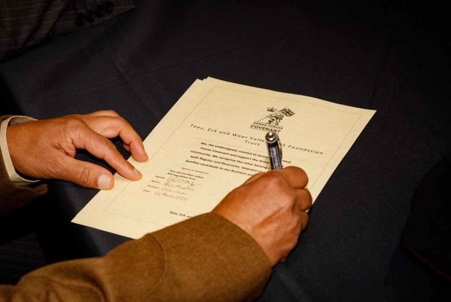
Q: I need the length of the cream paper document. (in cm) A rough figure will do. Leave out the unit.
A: 36
